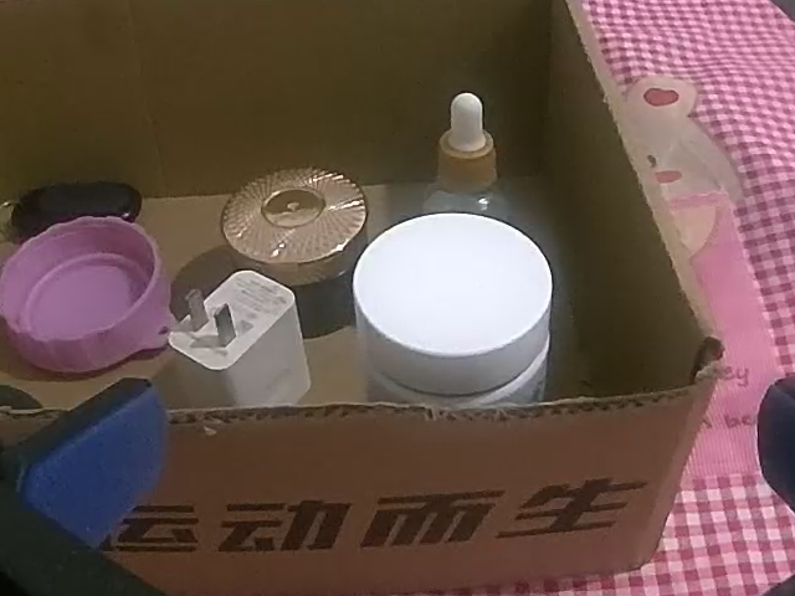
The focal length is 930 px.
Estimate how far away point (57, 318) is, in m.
0.347
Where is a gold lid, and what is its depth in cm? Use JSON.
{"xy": [296, 224], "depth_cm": 34.2}
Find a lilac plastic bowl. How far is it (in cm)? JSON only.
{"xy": [82, 297], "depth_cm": 35.7}
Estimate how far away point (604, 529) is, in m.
0.247
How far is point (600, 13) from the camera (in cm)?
54.2
